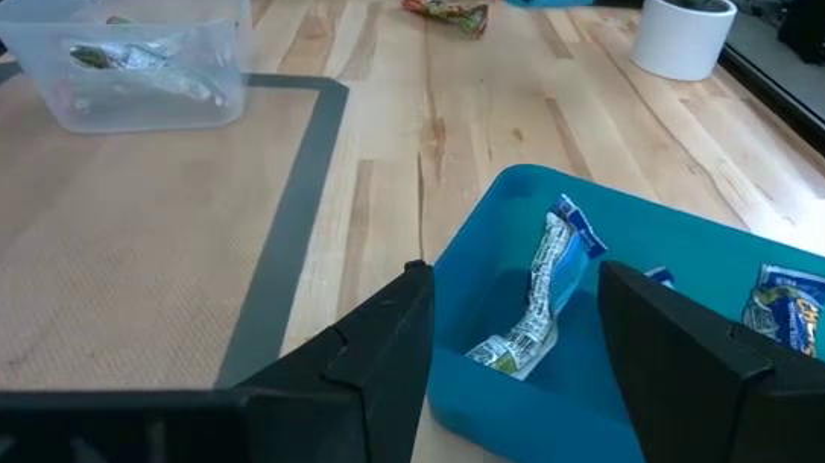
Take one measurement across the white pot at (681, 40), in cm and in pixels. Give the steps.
Real span ≈ 9.1 cm
Edge pixels: (640, 23), (724, 45)
Span in pixels = √((724 - 640)² + (45 - 23)²) = 87 px
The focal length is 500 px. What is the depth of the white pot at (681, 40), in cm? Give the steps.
Depth = focal length · real span / span in pixels = 500 · 9.1 / 87 = 52.3 cm
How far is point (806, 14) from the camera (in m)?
3.122
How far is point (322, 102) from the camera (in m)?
0.425
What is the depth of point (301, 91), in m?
0.435
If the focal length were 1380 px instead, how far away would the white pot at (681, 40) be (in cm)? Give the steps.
Depth = focal length · real span / span in pixels = 1380 · 9.1 / 87 = 144.3 cm
